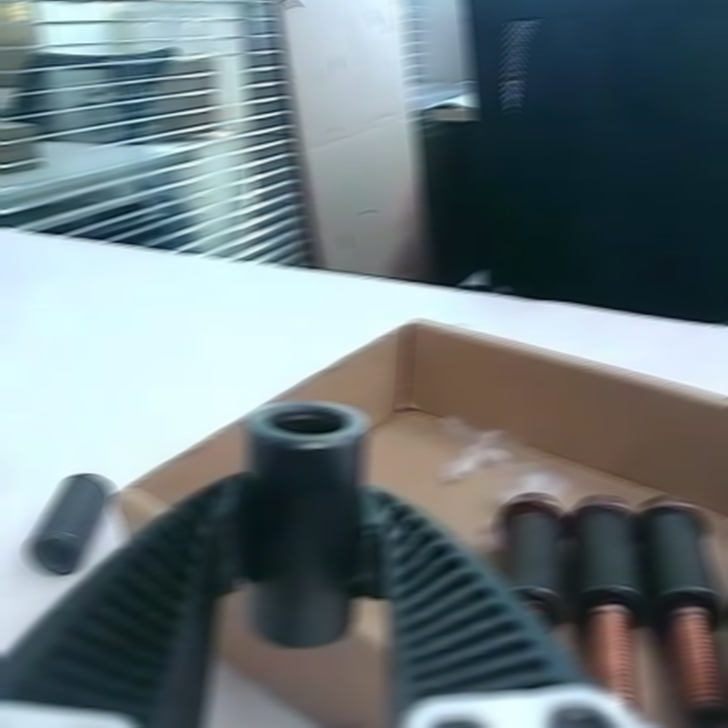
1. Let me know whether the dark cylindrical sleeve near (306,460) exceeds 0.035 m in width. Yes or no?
No
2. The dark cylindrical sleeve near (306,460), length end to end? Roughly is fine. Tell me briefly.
Taking its longest dimension, the dark cylindrical sleeve near (306,460) measures about 0.04 m.
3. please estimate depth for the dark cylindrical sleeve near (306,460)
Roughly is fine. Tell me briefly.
Looking through the camera, the dark cylindrical sleeve near (306,460) is about 0.11 m away.
